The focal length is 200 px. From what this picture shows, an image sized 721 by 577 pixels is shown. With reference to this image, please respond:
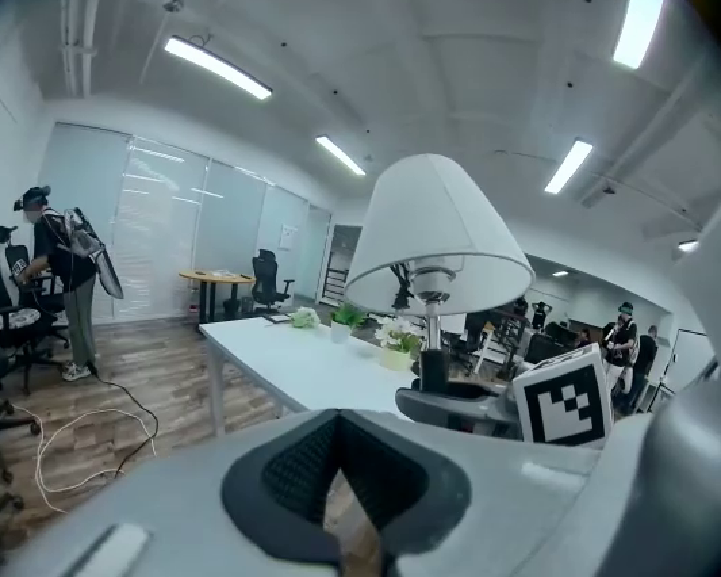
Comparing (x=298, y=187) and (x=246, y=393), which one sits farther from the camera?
(x=298, y=187)

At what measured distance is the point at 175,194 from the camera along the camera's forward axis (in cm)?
197.3

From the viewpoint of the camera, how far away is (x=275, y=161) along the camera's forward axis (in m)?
3.273

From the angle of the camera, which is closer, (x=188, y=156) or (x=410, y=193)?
(x=410, y=193)

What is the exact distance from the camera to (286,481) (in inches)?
2.05

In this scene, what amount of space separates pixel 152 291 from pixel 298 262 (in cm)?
286.2

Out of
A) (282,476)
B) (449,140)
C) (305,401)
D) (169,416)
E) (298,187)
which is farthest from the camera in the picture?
(298,187)

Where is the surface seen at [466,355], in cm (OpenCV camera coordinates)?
(175.5, 106.5, 310.5)

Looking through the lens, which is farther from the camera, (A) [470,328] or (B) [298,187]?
(B) [298,187]

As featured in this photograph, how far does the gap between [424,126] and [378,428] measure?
13.285 feet

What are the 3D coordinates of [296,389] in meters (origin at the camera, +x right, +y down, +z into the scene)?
(-0.168, 0.273, 0.493)

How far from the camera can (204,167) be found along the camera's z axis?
88.42 inches

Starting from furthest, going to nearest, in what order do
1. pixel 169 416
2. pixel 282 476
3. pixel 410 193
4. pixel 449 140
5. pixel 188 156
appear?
pixel 449 140, pixel 188 156, pixel 169 416, pixel 410 193, pixel 282 476

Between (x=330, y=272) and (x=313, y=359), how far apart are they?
4.589 metres

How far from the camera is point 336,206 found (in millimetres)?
4966

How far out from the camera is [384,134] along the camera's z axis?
3.323 metres

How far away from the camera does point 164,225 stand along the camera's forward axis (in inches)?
75.91

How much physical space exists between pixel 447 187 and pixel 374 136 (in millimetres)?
4288

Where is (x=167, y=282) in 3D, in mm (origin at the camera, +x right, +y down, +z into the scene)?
(-2600, -144, 2068)

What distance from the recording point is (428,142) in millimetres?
3145

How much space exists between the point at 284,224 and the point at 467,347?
3.829 meters

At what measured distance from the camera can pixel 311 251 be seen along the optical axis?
15.714 feet

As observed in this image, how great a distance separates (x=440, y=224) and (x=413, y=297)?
168mm
